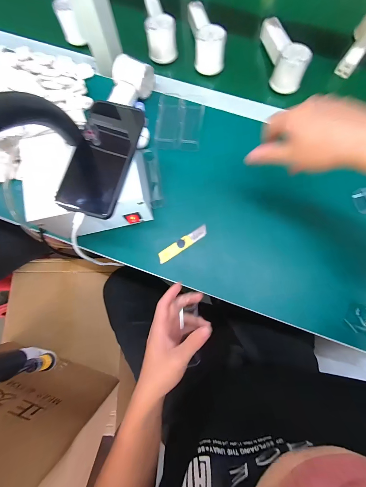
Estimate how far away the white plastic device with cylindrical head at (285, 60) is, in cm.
44.9
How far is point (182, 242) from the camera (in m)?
0.385
